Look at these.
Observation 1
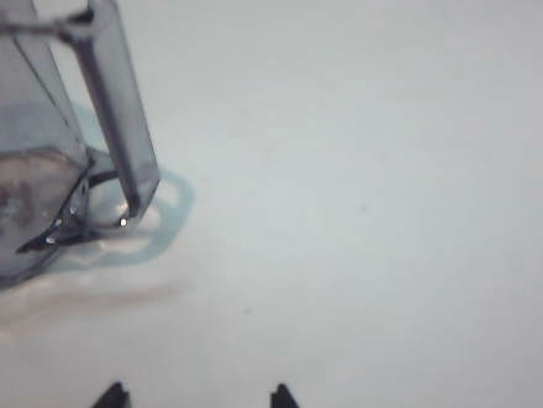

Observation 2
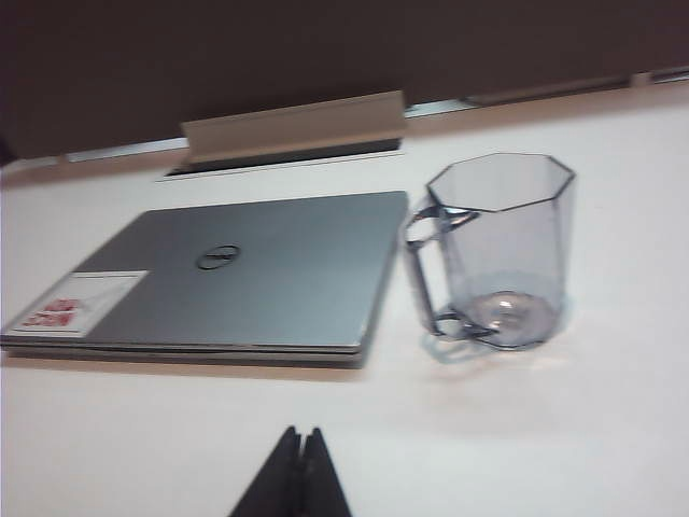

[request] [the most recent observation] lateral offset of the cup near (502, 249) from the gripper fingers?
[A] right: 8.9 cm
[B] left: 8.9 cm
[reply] A
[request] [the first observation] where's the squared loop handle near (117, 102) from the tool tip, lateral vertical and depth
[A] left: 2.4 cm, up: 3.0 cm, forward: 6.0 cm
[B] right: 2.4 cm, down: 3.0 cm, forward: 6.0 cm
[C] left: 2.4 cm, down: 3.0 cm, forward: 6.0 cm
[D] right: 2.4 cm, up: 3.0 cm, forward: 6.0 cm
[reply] A
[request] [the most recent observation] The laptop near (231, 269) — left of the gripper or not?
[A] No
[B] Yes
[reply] B
